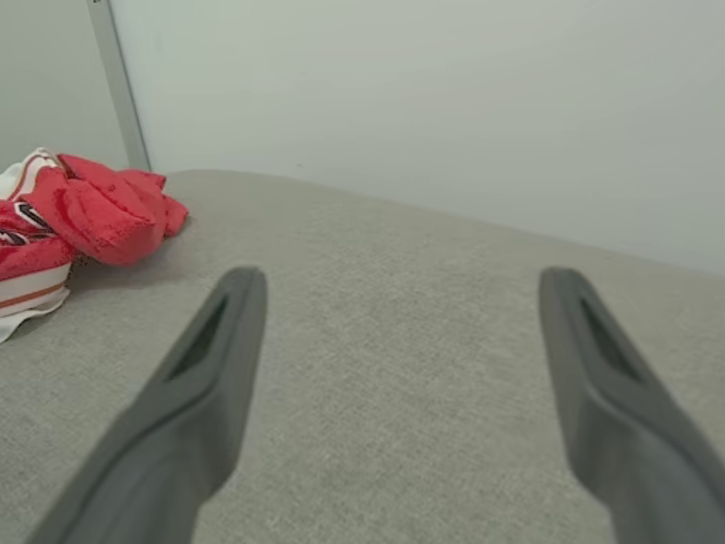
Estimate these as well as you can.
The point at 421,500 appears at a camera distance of 0.26 m.
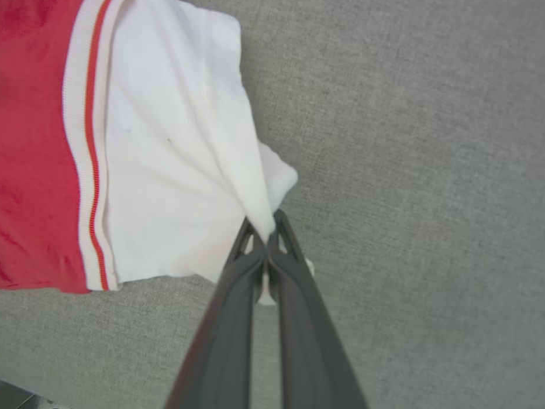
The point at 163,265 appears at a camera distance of 0.15 m.
